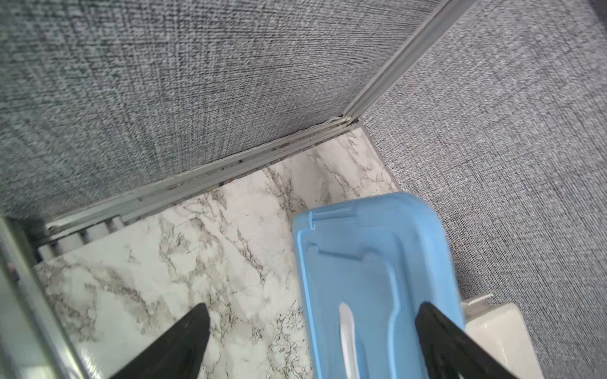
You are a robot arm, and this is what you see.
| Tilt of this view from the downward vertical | 35° |
